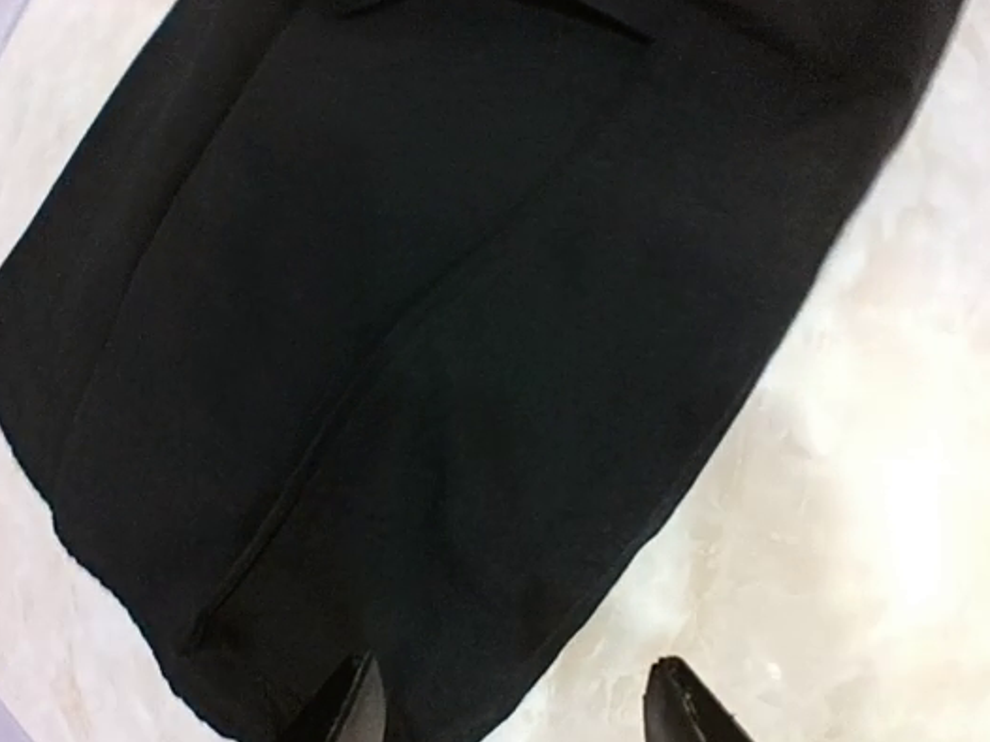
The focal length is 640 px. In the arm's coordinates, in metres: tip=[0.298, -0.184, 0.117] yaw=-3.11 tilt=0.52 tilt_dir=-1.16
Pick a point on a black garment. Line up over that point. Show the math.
Black garment: pixel (386, 292)
Going straight down, the gripper lands at: (583, 538)
Gap right in the picture ≈ -0.068 m
Gap up in the picture ≈ 0.081 m
Picture right, in the arm's axes = (cos(yaw), sin(yaw)) = (cos(-3.11), sin(-3.11)) = (-1.000, -0.032)
Picture up, in the arm's axes = (-sin(yaw), cos(yaw)) = (0.032, -1.000)
Move = gap right * picture right + gap up * picture up = -0.068 * (-1.000, -0.032) + 0.081 * (0.032, -1.000) = (0.071, -0.079) m
New position = tip + move = (0.298, -0.184) + (0.071, -0.079) = (0.369, -0.263) m
Length of the move = sqrt(0.071^2 + (-0.079)^2) = 0.106 m
Lined up already (within 0.02 m)? 0.106 >= 0.02, so no
